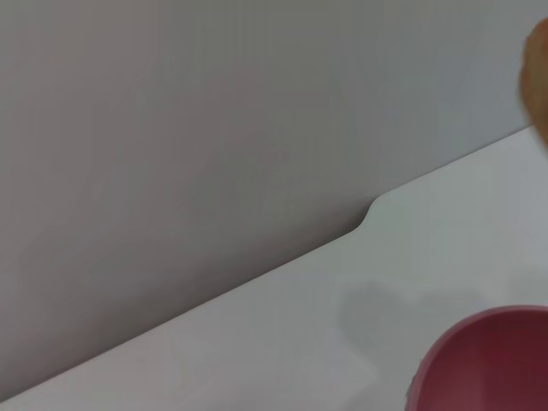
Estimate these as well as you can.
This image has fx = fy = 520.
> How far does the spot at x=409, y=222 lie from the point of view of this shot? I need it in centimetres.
I'd say 47 centimetres.
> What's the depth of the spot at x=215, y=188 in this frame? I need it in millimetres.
Around 382 millimetres.
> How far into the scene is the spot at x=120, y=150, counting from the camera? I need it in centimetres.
Looks like 32 centimetres.
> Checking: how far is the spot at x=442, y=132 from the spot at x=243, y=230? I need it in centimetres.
~22 centimetres
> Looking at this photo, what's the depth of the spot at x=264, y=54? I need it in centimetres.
The camera is 34 centimetres from the spot at x=264, y=54.
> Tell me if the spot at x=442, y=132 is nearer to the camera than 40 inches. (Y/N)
Y.
